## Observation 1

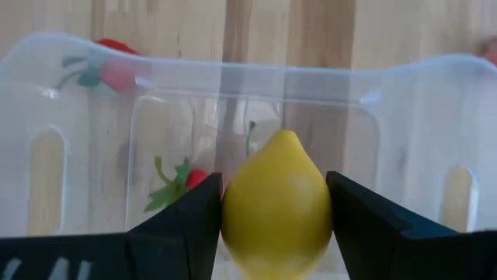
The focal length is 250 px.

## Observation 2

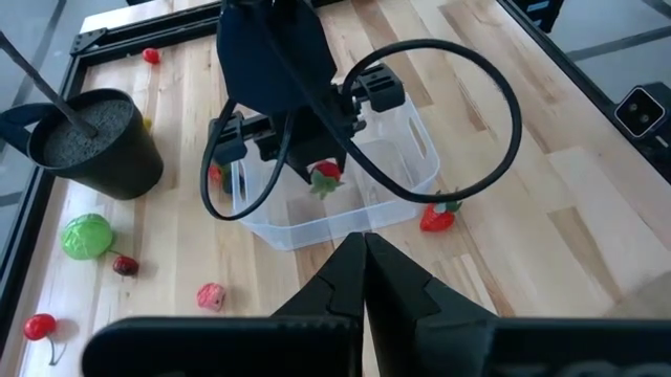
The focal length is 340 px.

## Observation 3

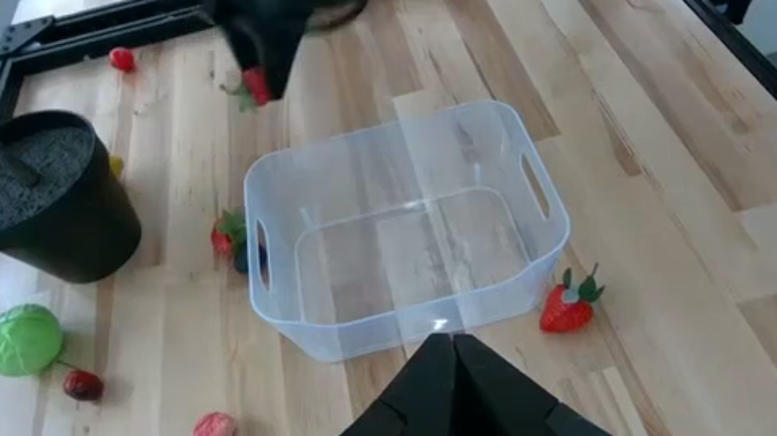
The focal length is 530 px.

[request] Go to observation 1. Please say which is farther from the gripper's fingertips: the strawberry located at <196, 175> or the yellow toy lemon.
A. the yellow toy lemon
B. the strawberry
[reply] B.
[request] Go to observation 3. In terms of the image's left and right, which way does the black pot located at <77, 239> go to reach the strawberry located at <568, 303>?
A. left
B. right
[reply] B.
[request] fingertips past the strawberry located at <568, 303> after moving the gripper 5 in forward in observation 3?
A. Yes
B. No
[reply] B.
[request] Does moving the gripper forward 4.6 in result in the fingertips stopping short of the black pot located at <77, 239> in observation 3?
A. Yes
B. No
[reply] A.
